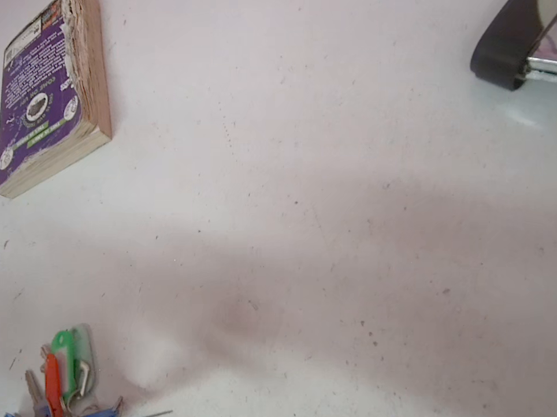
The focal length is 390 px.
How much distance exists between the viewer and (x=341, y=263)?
0.234m

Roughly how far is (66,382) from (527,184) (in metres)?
0.302

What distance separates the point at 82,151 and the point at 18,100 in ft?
0.365

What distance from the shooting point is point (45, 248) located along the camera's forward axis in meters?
0.310

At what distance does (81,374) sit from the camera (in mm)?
252

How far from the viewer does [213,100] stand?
1.028 ft

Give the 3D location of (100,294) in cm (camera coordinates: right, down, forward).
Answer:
(-13.6, 6.2, 27.5)

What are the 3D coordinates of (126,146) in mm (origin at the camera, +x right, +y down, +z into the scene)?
(-135, -51, 325)

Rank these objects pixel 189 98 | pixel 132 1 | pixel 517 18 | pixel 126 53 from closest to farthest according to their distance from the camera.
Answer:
pixel 517 18 → pixel 189 98 → pixel 126 53 → pixel 132 1

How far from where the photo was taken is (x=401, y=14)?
0.947 ft

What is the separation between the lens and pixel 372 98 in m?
0.270

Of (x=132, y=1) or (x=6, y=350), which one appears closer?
(x=6, y=350)

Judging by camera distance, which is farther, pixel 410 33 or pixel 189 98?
pixel 189 98

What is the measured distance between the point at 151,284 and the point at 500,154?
22.3cm

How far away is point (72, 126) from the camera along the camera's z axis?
1.019ft

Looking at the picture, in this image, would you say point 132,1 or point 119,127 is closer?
point 119,127

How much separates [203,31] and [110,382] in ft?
0.931

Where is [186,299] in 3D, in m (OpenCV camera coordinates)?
(-0.063, 0.058, 0.254)

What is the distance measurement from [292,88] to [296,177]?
0.070m

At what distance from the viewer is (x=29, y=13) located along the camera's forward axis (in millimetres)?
478

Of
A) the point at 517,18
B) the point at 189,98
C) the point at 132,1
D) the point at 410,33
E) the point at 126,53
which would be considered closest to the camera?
the point at 517,18

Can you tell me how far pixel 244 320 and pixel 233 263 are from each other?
36mm

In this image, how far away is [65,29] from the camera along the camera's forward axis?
0.367 meters
